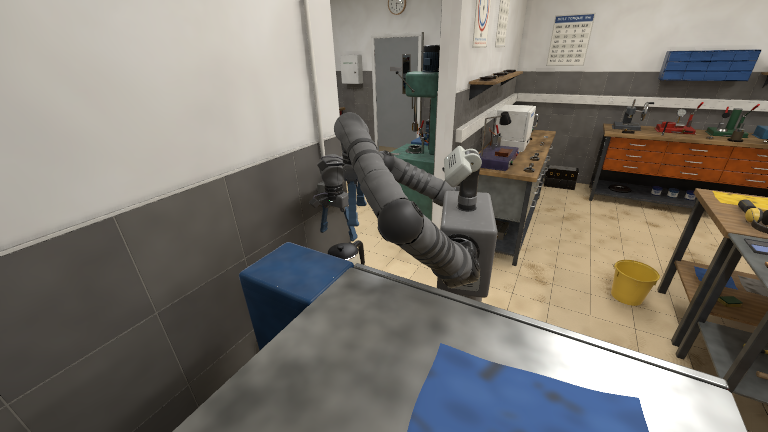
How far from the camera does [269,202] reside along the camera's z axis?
3.581ft

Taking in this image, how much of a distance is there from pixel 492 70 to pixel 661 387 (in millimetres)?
3507

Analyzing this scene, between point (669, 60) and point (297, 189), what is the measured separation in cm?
459.8

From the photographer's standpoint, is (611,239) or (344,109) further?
(344,109)

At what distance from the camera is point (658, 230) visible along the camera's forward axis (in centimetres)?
352.9

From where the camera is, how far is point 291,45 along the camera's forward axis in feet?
3.437

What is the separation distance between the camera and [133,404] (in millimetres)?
831

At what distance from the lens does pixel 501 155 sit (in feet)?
9.273

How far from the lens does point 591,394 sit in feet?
1.389

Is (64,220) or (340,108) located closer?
(64,220)

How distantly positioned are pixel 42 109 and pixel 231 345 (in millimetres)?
792

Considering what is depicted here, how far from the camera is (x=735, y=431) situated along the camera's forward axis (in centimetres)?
38.0

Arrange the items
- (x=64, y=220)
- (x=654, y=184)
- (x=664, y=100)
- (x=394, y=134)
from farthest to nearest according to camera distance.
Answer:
1. (x=394, y=134)
2. (x=654, y=184)
3. (x=664, y=100)
4. (x=64, y=220)

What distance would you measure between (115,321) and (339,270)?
0.549 meters

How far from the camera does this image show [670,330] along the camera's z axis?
2299 millimetres

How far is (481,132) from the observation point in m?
3.186

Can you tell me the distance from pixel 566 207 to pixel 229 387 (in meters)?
4.427

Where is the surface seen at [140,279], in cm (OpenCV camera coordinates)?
(-58.5, 15.2, 78.5)

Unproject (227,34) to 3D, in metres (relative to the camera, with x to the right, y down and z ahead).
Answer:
(-0.410, -0.476, 0.857)

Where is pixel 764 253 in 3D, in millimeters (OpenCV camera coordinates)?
(1832, 181, 1574)

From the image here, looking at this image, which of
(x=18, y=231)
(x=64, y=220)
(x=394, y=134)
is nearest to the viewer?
(x=18, y=231)

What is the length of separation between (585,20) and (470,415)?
508.4 centimetres

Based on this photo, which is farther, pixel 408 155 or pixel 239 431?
pixel 408 155
